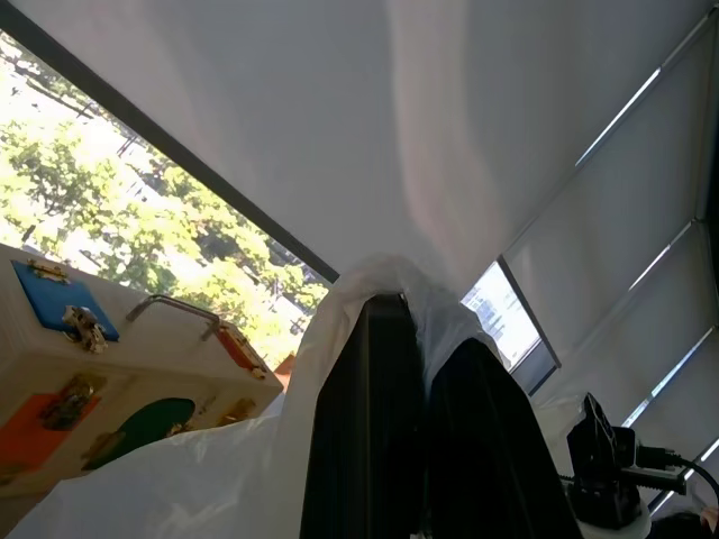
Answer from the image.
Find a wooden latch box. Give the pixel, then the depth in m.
(101, 381), 0.353 metres

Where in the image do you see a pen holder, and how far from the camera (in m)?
I don't see the pen holder anywhere in the frame.

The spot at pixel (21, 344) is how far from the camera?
About 0.303 metres.

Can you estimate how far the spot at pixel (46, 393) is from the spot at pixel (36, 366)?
They're about 0.031 metres apart.

